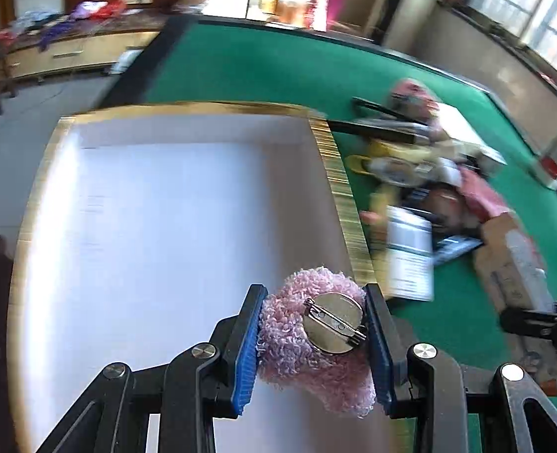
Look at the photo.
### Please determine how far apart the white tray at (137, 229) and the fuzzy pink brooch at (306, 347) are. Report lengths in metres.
0.200 m

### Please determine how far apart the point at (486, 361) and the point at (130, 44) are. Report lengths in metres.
2.025 m

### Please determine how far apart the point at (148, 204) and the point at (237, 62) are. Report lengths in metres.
0.329 m

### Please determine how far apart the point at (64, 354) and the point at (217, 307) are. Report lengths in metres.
0.132 m

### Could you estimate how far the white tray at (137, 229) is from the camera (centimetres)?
24.6 cm

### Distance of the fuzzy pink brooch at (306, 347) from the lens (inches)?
4.0 in

